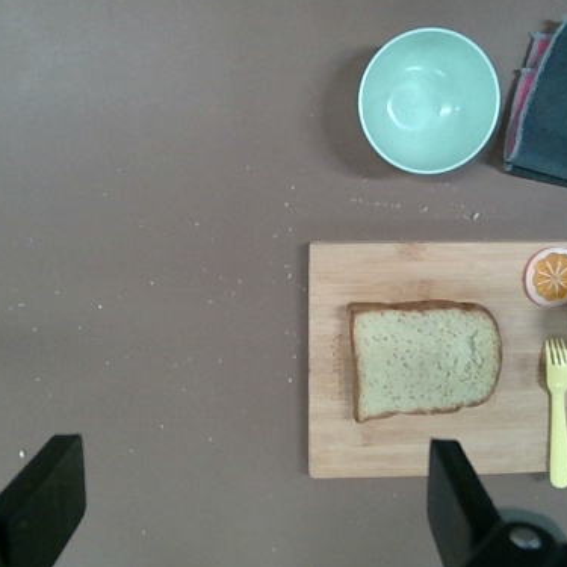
How far must the arm move sideways so the gripper is aligned with the slice @ (x=425, y=354) (cm)?
=> right: 13.2 centimetres
Give the along-axis distance from the fingertip plane to the slice @ (x=425, y=354). Answer in cm.
=> approximately 37.4 centimetres
